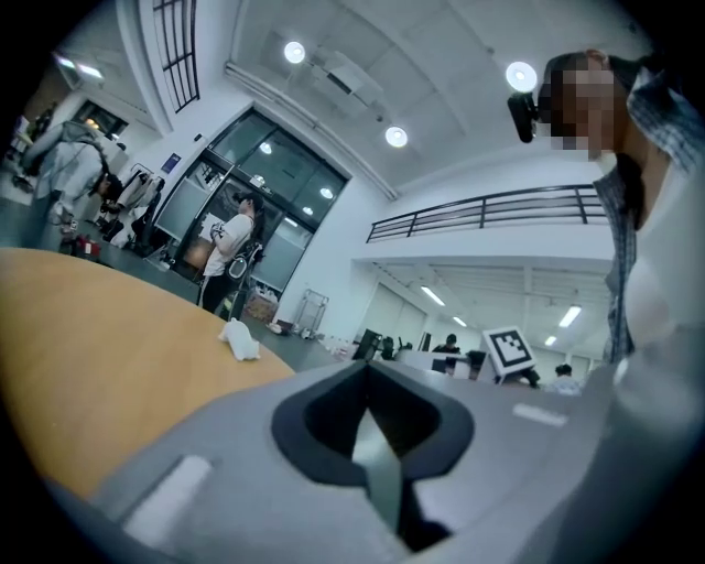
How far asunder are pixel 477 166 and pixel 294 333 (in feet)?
14.596

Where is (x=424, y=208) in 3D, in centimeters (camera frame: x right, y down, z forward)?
(128.3, -130.5, 278.5)

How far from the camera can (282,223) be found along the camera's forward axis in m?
2.858

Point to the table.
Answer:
(88,331)

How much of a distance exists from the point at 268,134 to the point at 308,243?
2.318 meters

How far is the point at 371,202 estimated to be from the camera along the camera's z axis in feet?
11.490

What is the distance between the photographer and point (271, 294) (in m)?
2.695

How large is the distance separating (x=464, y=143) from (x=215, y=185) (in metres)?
4.225

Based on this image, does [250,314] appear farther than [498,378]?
Yes

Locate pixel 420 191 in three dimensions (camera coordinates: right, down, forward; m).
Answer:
(1.382, -1.867, 3.132)

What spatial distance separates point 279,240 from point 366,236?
1738 millimetres

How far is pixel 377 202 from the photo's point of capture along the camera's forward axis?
3.566 m

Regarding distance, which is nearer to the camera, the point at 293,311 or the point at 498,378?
the point at 498,378

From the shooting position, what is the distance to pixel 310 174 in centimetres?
296.1

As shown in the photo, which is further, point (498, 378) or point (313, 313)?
point (313, 313)

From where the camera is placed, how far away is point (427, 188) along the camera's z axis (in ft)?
9.813

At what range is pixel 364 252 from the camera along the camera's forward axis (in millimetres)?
3268

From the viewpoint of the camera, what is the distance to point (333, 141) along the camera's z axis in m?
2.796
